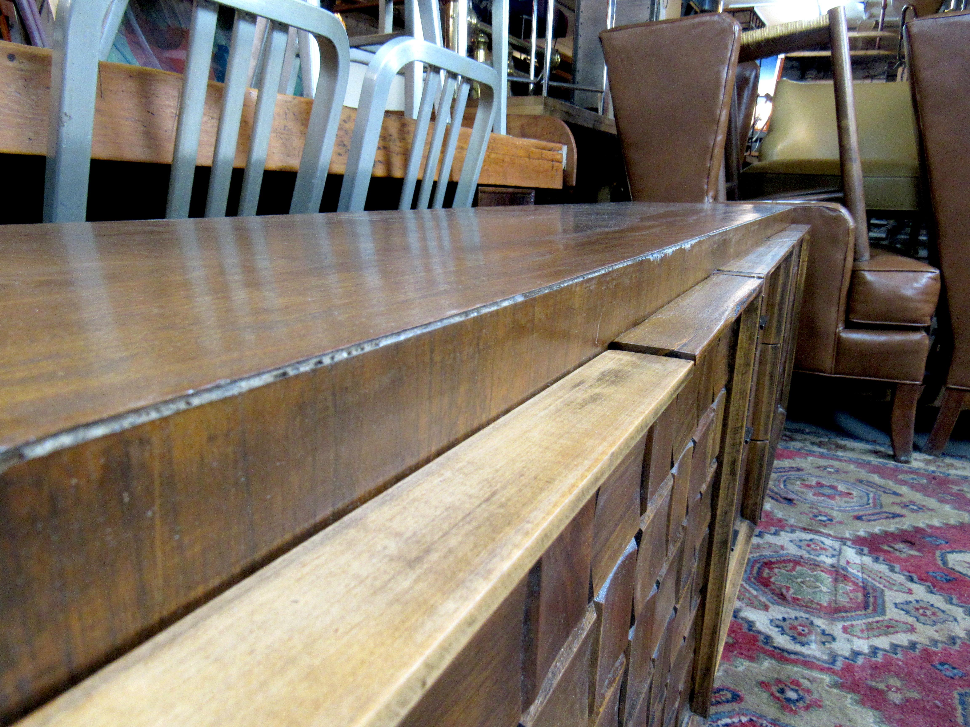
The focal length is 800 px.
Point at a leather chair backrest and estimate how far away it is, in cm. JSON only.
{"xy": [673, 102], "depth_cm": 224.9}
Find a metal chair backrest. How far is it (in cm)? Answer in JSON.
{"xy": [444, 121], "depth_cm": 167.8}
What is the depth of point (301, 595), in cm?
59.9
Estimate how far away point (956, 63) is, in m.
2.02
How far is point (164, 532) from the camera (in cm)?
58.7
